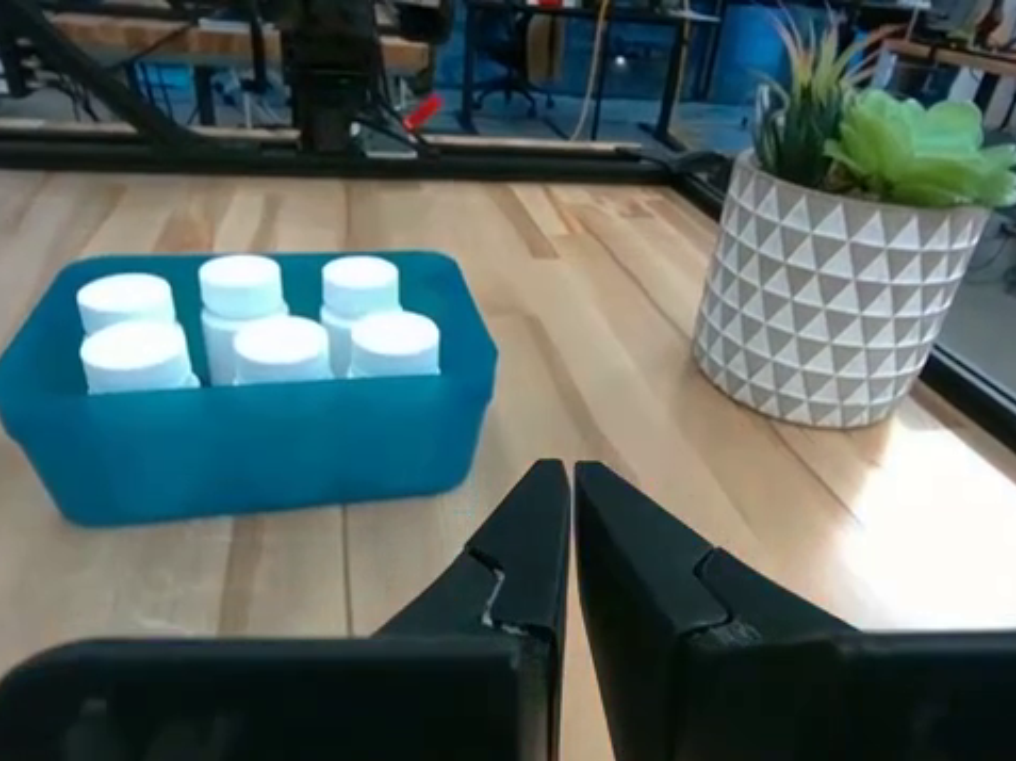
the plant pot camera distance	34 centimetres
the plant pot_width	12 centimetres
